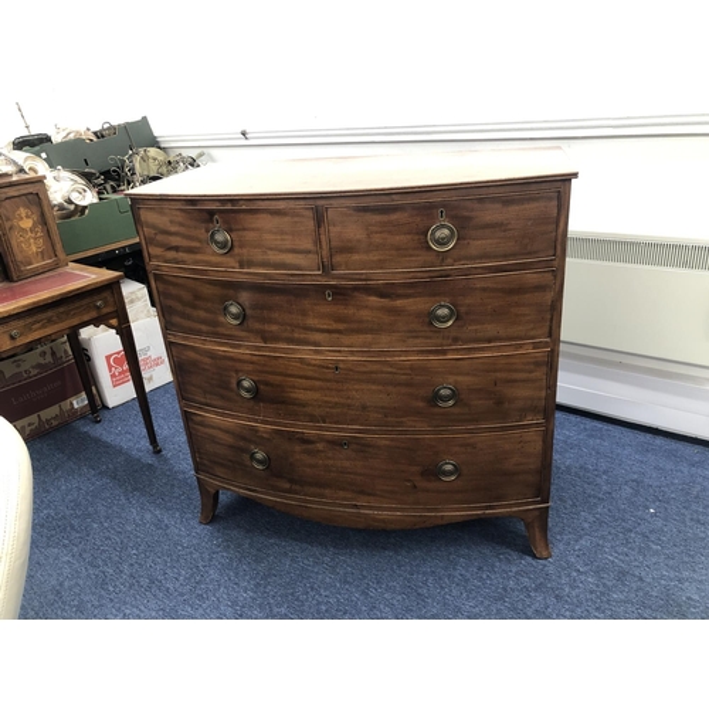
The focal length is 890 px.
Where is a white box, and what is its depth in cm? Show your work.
Position in the image: (116, 359)
Endpoints: (90, 365), (166, 353)
Apparent size = √((166 − 90)² + (365 − 353)²) = 77 px
Real size ≈ 29.8 cm
Depth = focal length × real size / apparent size = 890 × 29.8 / 77 = 344.4 cm
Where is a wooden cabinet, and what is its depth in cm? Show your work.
Position in the image: (367, 332)
Endpoints: (146, 260), (555, 387)
Apparent size = √((555 − 146)² + (387 − 260)²) = 428 px
Real size ≈ 106.9 cm
Depth = focal length × real size / apparent size = 890 × 106.9 / 428 = 222.3 cm
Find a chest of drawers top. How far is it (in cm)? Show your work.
Position in the image: (363, 173)
Endpoints: (134, 190), (567, 160)
Apparent size = √((567 − 134)² + (190 − 160)²) = 434 px
Real size ≈ 109.2 cm
Depth = focal length × real size / apparent size = 890 × 109.2 / 434 = 223.9 cm
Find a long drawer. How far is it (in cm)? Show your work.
Position in the image: (362, 312)
Endpoints: (160, 309), (549, 312)
Apparent size = √((549 − 160)² + (312 − 309)²) = 389 px
Real size ≈ 94.6 cm
Depth = focal length × real size / apparent size = 890 × 94.6 / 389 = 216.4 cm
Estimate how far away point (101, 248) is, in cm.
336.4
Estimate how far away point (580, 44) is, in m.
2.547
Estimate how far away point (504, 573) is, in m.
2.423
